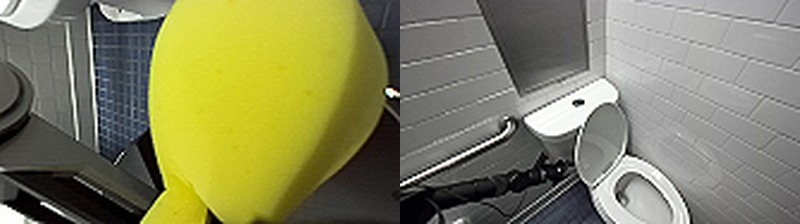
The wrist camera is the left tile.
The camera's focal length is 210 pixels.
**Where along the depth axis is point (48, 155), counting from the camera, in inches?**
9.8 inches

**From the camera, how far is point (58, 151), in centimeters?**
25.7 centimeters

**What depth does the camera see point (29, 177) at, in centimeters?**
23.6 centimeters

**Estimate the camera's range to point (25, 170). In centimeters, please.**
23.2 centimeters

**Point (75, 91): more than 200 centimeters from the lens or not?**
no

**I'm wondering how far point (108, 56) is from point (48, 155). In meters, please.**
0.762 meters

